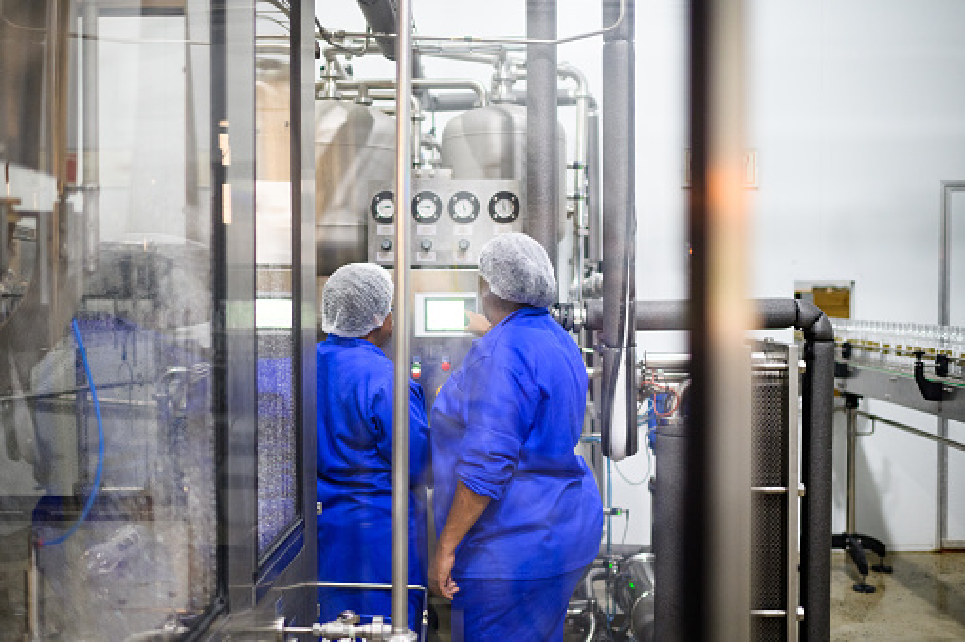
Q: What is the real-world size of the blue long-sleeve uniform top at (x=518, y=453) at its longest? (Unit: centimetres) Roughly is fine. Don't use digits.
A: Eighty centimetres
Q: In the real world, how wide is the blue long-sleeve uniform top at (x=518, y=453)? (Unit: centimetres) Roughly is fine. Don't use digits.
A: Forty-three centimetres
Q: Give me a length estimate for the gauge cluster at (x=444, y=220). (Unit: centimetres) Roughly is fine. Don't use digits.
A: Fifty-nine centimetres
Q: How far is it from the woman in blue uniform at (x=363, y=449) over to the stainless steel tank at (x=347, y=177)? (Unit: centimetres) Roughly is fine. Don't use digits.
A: One hundred twenty-two centimetres
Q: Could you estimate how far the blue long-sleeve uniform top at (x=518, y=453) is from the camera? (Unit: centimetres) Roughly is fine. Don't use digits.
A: Two hundred sixty-seven centimetres
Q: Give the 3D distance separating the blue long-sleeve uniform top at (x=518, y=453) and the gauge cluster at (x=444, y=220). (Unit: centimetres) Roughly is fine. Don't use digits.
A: One hundred twelve centimetres
